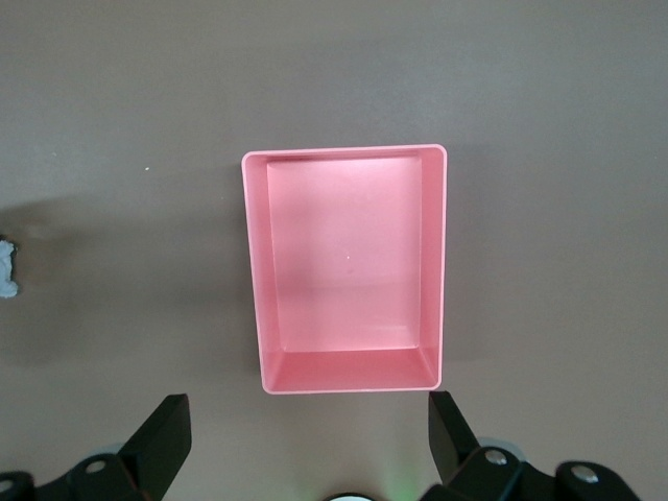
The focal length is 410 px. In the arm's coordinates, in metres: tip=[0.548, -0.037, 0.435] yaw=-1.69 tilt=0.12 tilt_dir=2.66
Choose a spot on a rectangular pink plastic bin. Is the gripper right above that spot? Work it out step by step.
Rectangular pink plastic bin: pixel (347, 221)
Where the gripper would land: (338, 224)
Error right in the picture ≈ 0.013 m
Error up in the picture ≈ 0.004 m
Picture right, in the arm's axes = (cos(yaw), sin(yaw)) = (cos(-1.69), sin(-1.69)) = (-0.119, -0.993)
Picture up, in the arm's axes = (-sin(yaw), cos(yaw)) = (0.993, -0.119)
Move = error right * picture right + error up * picture up = 0.013 * (-0.119, -0.993) + 0.004 * (0.993, -0.119) = (0.002, -0.013) m
Goal = tip + move = (0.548, -0.037) + (0.002, -0.013) = (0.550, -0.050) m
Distance to move = sqrt(0.002^2 + (-0.013)^2) = 0.013 m
Lined up (within 0.02 m)? 0.013 < 0.02, so yes
